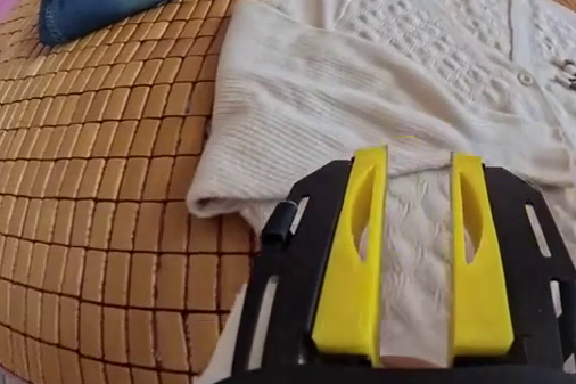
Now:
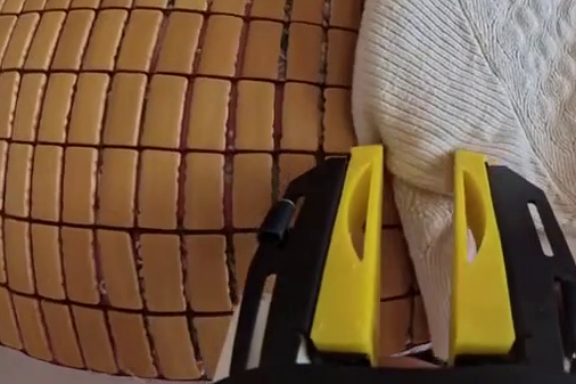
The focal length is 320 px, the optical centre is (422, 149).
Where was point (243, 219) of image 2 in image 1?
hidden
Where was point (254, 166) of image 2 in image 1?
hidden
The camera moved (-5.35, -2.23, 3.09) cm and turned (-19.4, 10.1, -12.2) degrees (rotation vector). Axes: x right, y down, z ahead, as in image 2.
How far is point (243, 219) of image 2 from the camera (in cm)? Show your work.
Same point in image 1: hidden, so can't triangulate
Depth by eye ≈ 13.8 cm
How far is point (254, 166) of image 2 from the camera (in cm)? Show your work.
Same point in image 1: hidden, so can't triangulate
Depth by eye ≈ 14.5 cm
